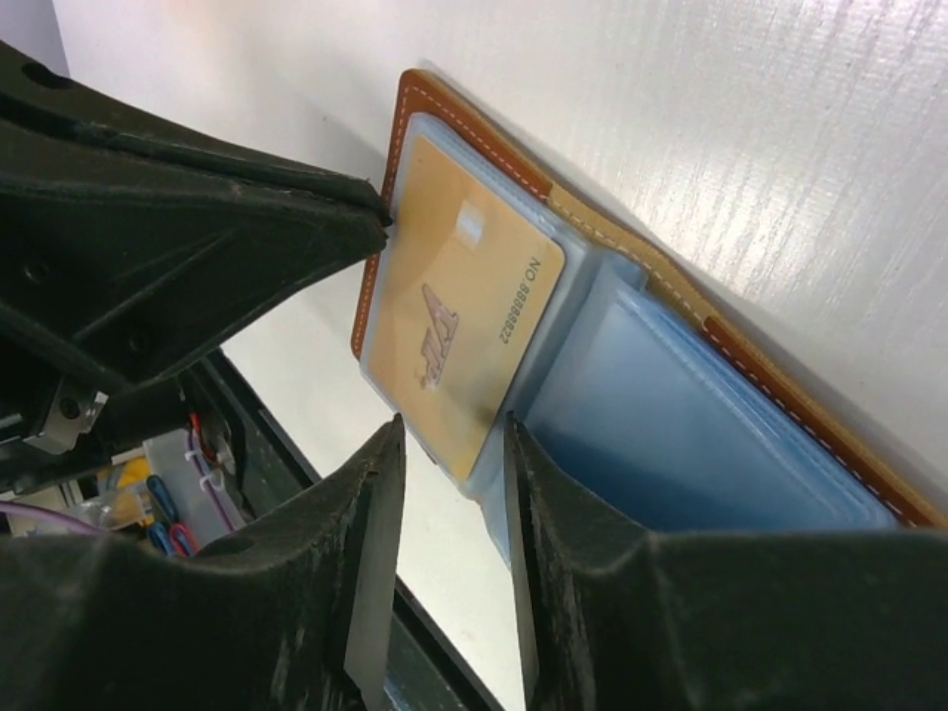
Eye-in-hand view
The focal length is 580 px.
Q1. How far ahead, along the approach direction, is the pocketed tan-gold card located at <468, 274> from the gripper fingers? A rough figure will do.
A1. 1 in.

